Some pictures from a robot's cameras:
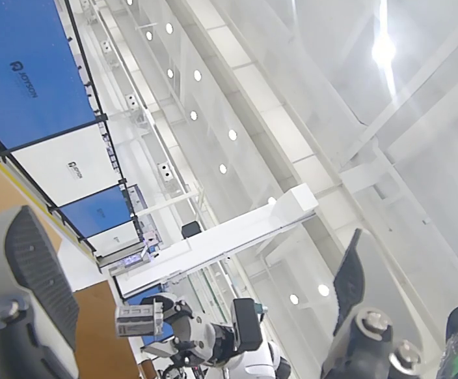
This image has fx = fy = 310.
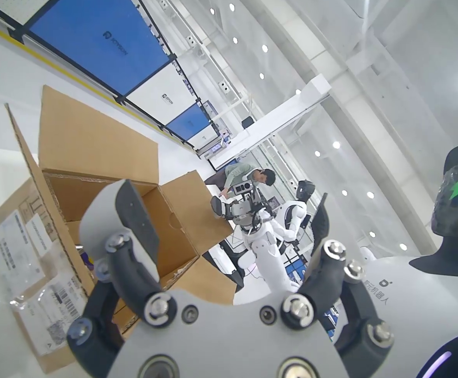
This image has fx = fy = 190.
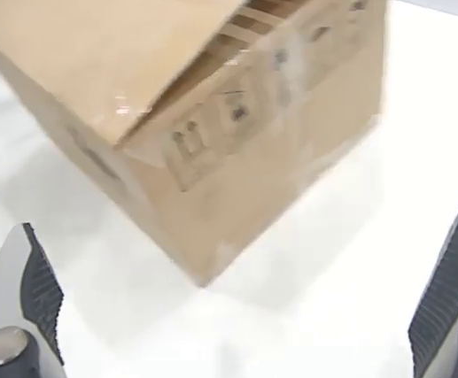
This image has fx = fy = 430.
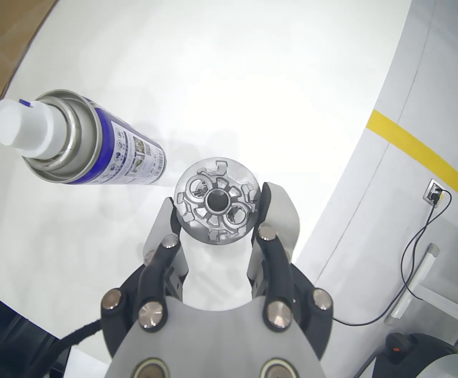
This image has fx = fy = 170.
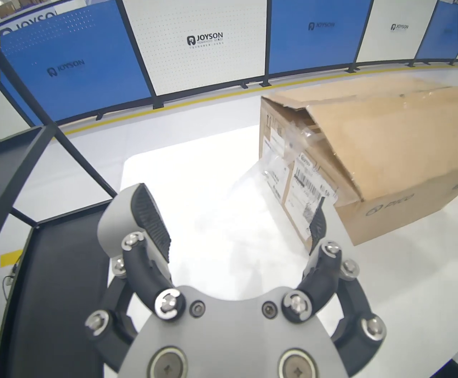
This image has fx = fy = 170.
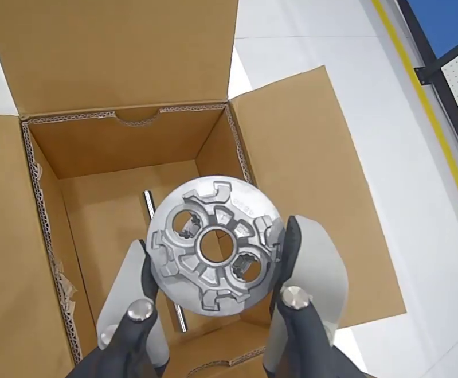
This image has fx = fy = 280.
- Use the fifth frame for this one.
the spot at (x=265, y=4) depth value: 176 cm
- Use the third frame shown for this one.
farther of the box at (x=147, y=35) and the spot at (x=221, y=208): the spot at (x=221, y=208)
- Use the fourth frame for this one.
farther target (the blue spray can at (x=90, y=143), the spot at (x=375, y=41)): the spot at (x=375, y=41)
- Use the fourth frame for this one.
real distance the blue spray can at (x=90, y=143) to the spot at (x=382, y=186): 104 cm
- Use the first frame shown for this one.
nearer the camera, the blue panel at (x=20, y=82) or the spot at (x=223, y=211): the blue panel at (x=20, y=82)
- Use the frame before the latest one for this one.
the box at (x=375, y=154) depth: 17 cm
